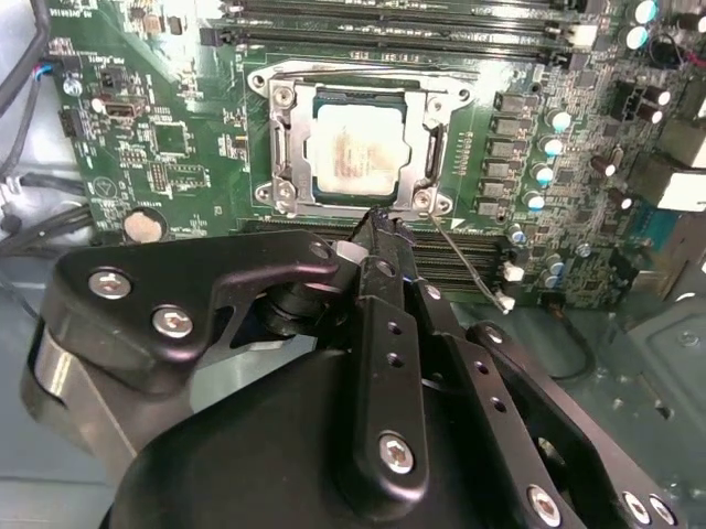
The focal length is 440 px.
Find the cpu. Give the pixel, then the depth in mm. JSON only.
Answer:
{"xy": [355, 154], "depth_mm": 208}

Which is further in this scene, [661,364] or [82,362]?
[661,364]

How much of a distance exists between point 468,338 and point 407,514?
0.199 feet

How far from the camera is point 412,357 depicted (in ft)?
0.28

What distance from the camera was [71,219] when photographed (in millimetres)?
251

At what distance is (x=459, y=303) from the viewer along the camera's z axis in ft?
0.86

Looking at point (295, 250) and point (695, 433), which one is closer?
point (295, 250)

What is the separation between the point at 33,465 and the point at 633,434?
10.17 inches

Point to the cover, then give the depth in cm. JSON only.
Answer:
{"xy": [289, 132], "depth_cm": 20.5}

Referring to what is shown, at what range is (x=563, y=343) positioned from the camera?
238mm

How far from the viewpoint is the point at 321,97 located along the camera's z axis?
19.7 cm

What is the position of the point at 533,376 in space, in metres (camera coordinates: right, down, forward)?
(0.044, 0.028, 0.106)

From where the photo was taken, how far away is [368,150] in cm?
20.7

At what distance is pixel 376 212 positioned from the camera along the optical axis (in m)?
0.16

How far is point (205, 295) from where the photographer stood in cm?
7.7

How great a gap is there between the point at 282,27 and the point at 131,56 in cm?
7.1

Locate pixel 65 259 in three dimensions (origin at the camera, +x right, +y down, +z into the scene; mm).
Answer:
(-46, 0, 69)

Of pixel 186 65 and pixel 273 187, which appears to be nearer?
pixel 186 65

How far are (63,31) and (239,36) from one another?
79 millimetres
